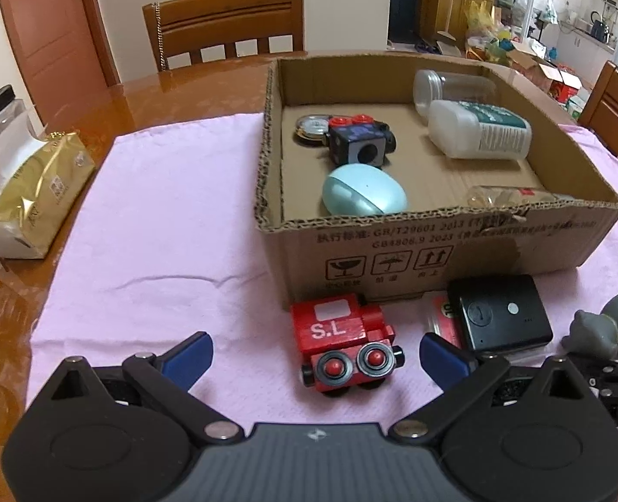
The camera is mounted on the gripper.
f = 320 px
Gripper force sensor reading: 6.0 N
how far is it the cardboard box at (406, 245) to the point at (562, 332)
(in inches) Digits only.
5.8
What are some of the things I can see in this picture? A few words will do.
Toys, cardboard box, bottles, tablecloth, chairs
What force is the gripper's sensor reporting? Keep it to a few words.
6.0 N
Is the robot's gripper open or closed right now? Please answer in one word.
Open
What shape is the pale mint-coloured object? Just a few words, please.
Rounded, like an egg
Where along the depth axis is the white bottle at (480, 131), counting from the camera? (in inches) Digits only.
8.7
